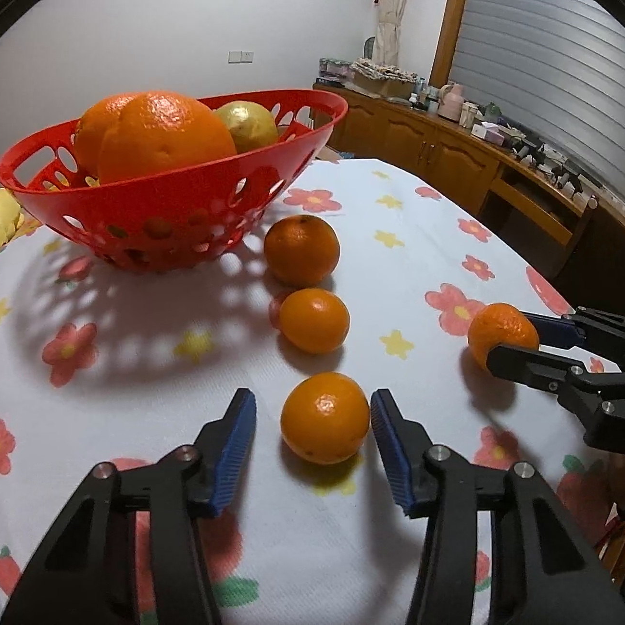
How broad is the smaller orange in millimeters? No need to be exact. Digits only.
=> 34
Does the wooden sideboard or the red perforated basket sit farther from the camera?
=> wooden sideboard
